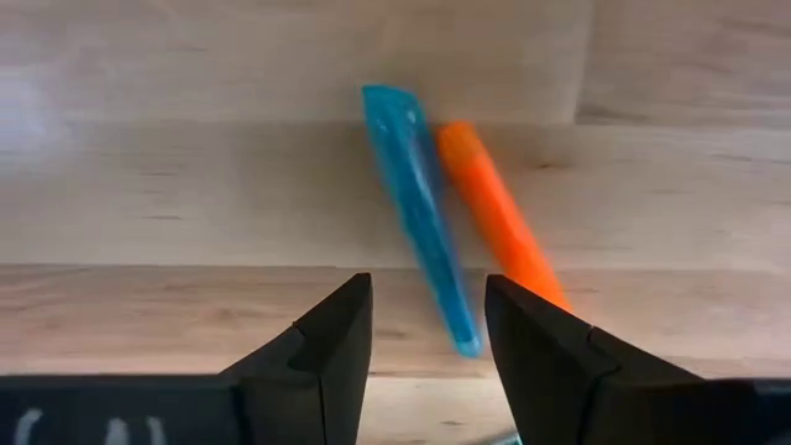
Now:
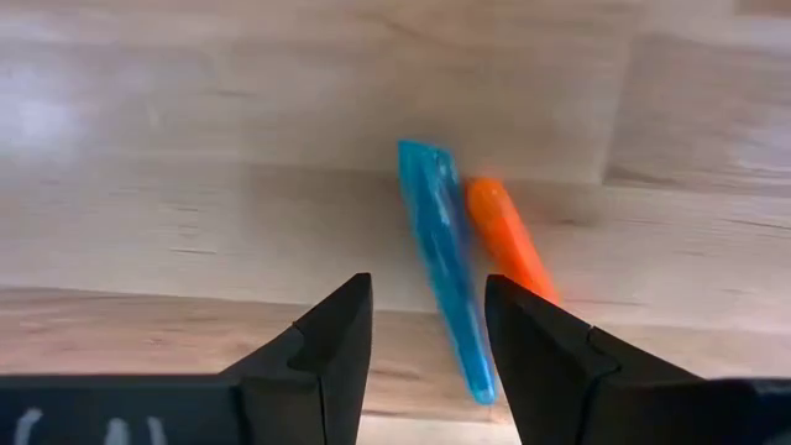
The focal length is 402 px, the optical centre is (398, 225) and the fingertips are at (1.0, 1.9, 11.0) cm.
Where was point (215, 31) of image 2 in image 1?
out of view
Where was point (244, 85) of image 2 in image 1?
[202, 38]
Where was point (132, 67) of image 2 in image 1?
[84, 23]
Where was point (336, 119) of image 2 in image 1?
[298, 67]
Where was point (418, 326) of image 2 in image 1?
[399, 282]
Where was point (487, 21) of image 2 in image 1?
out of view
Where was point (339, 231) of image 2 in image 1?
[311, 187]
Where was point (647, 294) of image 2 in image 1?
[629, 237]
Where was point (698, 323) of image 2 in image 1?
[684, 264]
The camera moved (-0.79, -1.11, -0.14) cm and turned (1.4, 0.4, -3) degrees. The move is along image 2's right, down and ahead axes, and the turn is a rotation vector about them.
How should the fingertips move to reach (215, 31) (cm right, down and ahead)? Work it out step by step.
Match in image 1: out of view, so can't triangulate
Depth by eye ≈ 9.7 cm
Right of the camera = (x - centre x) × depth / focal length = (215 - 398) × 9.7 / 402 = -4.4 cm
Down from the camera = (y - centre y) × depth / focal length = (31 - 225) × 9.7 / 402 = -4.7 cm
Offset = (right, down, depth) - fingertips = (-4.4, -4.7, 9.7) - (1.0, 1.9, 11.0) = (-5.4, -6.6, -1.3) cm
Would closing now pinch that exact spot? no
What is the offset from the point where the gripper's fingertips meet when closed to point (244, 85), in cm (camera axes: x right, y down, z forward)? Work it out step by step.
Match in image 1: (202, 38)
Lens distortion: small
With the camera's turn undone = (202, 38) rotated by (-1.4, -0.4, 3) degrees = (210, 39)
Shift in y = 39 - 85 = -46 px
Pixels from centre = 39 - 225 = -186 px
Depth = (focal length × move down - pixels from centre × move ahead) / shift = (402 × (-1.11) - (-186) × (-0.14)) / (-46) = (-446.22 - 26.04) / (-46) = -472.26 / (-46) = 10.3 cm
Right of the camera = (x - centre x) × depth / focal length = (244 - 398) × 10.3 / 402 = -3.9 cm
Down from the camera = (y - centre y) × depth / focal length = (85 - 225) × 10.3 / 402 = -3.6 cm
Offset = (right, down, depth) - fingertips = (-3.9, -3.6, 10.3) - (1.0, 1.9, 11.0) = (-4.9, -5.5, -0.7) cm
Would closing now pinch that exact spot? no
